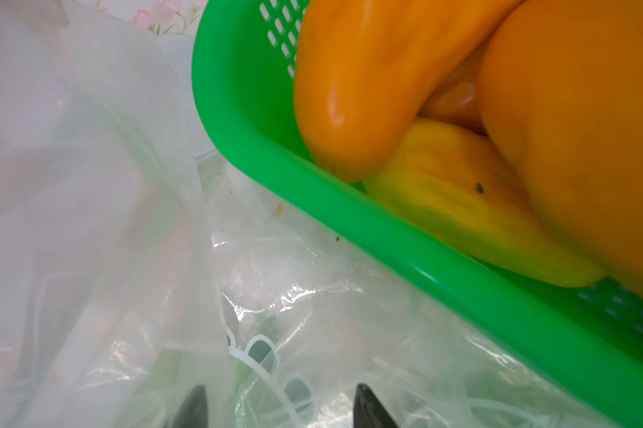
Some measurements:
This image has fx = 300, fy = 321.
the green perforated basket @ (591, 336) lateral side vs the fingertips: Right
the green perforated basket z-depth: 8 centimeters
